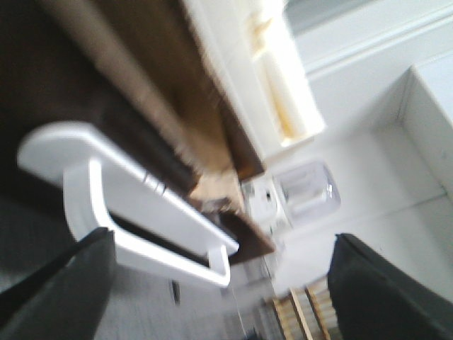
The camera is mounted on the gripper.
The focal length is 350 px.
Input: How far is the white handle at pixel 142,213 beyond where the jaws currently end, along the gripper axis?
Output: 7.6 centimetres more.
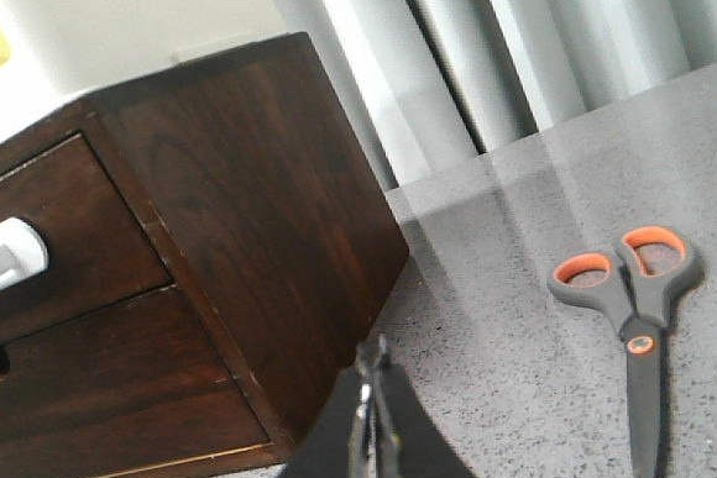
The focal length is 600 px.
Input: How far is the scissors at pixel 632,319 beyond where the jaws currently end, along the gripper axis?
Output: 16.1 centimetres more.
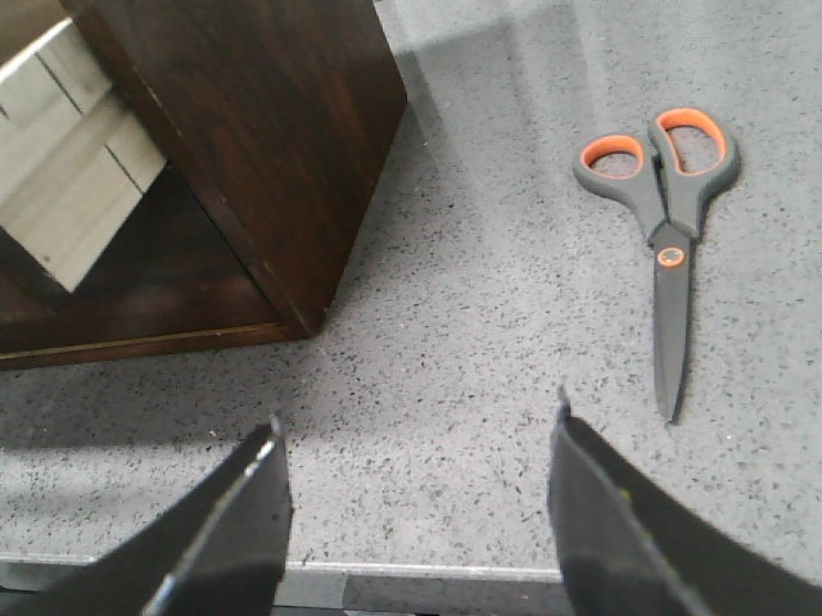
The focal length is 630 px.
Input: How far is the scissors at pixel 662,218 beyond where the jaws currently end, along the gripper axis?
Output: 18.9 centimetres more.
